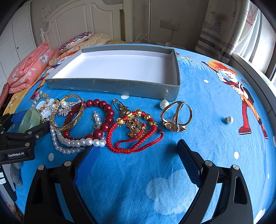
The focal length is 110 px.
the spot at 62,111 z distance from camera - 6 inches.
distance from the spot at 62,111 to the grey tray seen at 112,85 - 4 inches.
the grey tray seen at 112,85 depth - 6 inches.
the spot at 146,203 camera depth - 3 inches.
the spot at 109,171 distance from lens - 4 inches.
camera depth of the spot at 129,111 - 5 inches.
